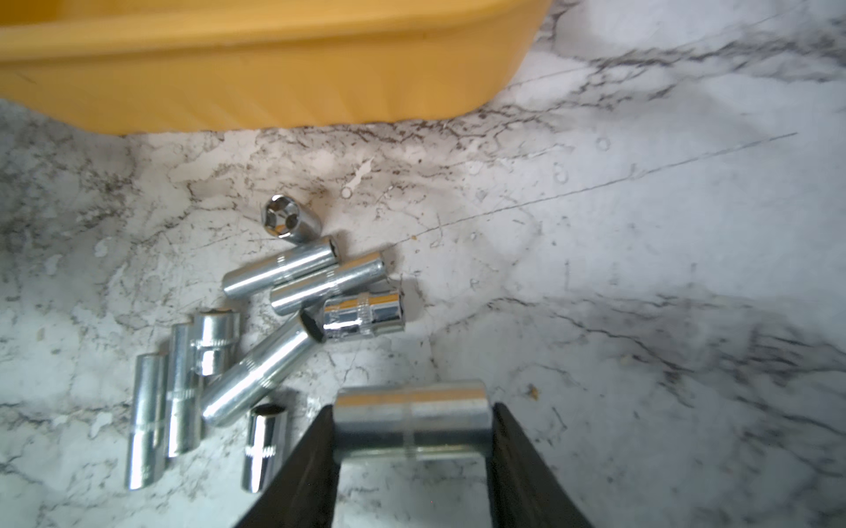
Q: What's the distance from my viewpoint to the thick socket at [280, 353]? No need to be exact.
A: 11 cm
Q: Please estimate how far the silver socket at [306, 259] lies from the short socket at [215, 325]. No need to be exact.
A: 4 cm
